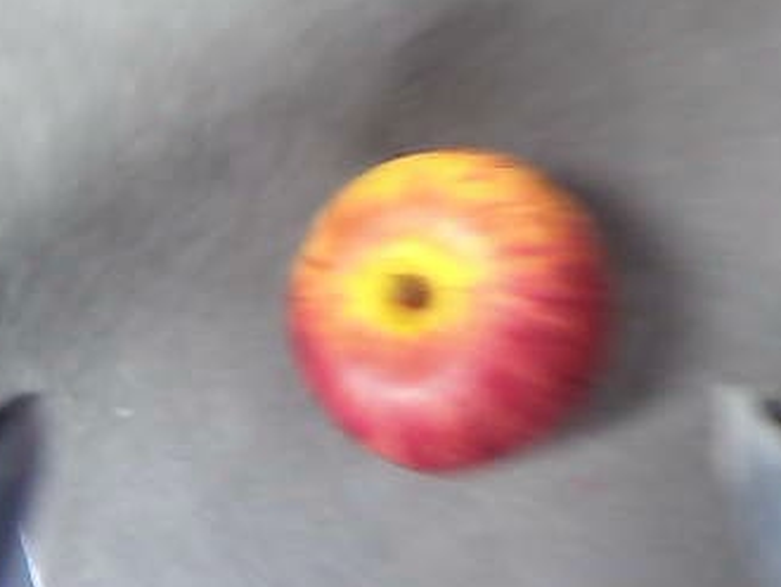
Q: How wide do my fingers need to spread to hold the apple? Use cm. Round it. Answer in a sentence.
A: From the image, the width of the apple is estimated at 8 centimeters.
